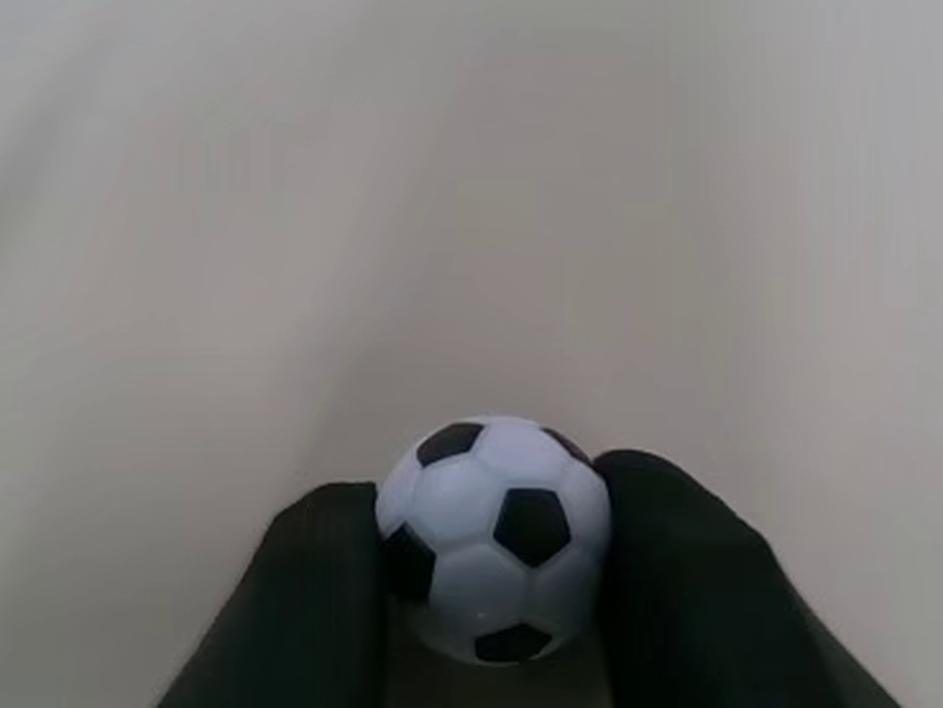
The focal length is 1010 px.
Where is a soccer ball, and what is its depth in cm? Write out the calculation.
Position in the image: (494, 507)
Endpoints: (473, 418), (523, 660)
Span in the image = √((523 - 473)² + (660 - 418)²) = 247 px
True span ≈ 2.1 cm
Distance = focal length · true span / span in the image = 1010 · 2.1 / 247 = 8.6 cm
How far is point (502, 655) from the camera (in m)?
0.086
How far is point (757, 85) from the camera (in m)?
0.141
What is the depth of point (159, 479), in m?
0.110
